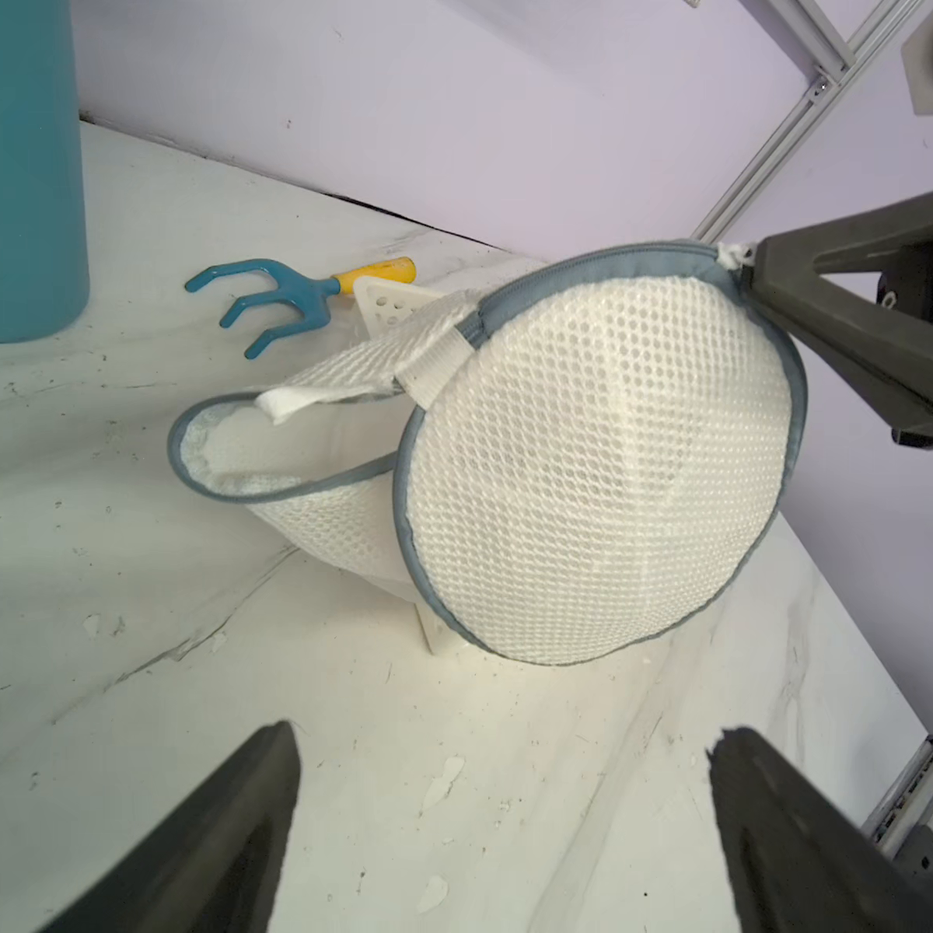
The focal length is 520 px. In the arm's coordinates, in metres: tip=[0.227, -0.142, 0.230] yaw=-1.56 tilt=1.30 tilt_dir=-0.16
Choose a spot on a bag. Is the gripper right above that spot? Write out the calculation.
Bag: at (595, 477)
Going straight down, the gripper lands at: (255, 911)
Gap right in the picture ≈ 0.036 m
Gap up in the picture ≈ 0.087 m
Picture right, in the arm's axes = (cos(yaw), sin(yaw)) = (cos(-1.56), sin(-1.56)) = (0.011, -1.000)
Picture up, in the arm's axes = (-sin(yaw), cos(yaw)) = (1.000, 0.011)
Move = gap right × picture right + gap up × picture up = 0.036 × (0.011, -1.000) + 0.087 × (1.000, 0.011) = (0.087, -0.035) m
Target = tip + move = (0.227, -0.142) + (0.087, -0.035) = (0.314, -0.177) m
Length of the move = √(0.087² + (-0.035)²) = 0.094 m
Lined up (within 0.02 m)? 0.094 ≥ 0.02, so no
